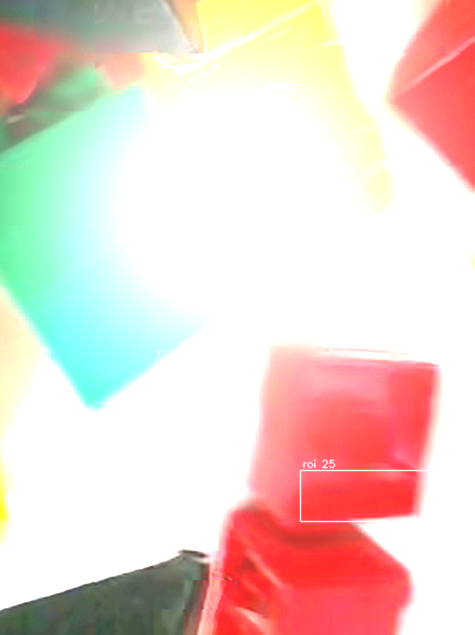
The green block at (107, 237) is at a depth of 105 mm.
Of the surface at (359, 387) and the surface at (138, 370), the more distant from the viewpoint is the surface at (359, 387).
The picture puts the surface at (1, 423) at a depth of 125 mm.
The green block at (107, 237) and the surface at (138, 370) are 21 mm apart.
